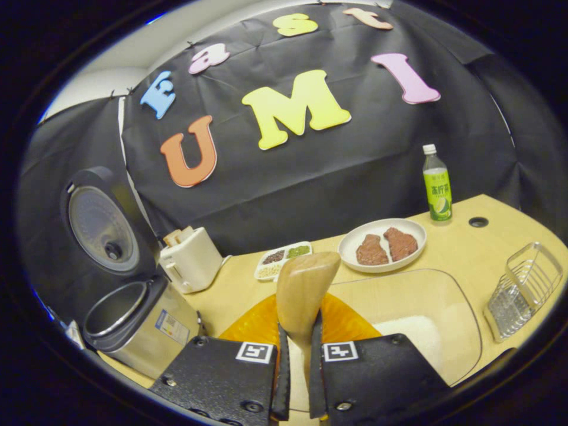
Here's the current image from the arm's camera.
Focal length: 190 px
The wooden spoon at x=303, y=287 appears at a camera distance of 8.6cm.
Looking at the green-labelled bottle at x=436, y=184 and the white toaster at x=192, y=267, the one further back is the white toaster.
Checking the spot at x=332, y=314 against the spot at x=296, y=245, the farther from the camera turns out to be the spot at x=296, y=245.
The spot at x=310, y=80 lies at roughly 54.7cm from the camera.
